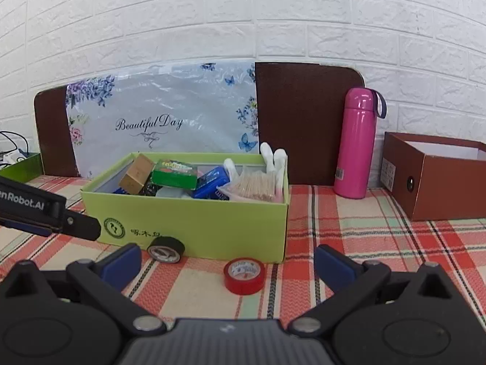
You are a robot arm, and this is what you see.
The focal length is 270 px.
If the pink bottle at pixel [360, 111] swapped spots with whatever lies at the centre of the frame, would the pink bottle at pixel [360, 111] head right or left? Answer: Left.
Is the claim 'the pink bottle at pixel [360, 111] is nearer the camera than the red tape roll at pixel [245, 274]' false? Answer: Yes.
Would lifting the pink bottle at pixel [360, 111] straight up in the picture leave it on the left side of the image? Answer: No.
